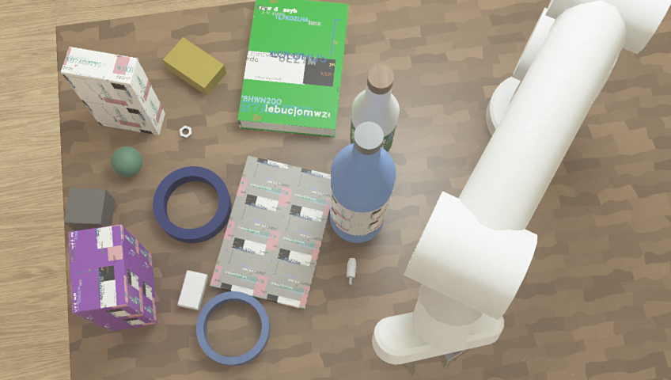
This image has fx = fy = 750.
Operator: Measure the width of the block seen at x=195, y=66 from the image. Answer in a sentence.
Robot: I'd say 5 centimeters.
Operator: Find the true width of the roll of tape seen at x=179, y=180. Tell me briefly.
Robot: Just about 10 centimeters.
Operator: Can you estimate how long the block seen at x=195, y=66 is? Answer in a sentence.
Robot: It measures roughly 8 centimeters.
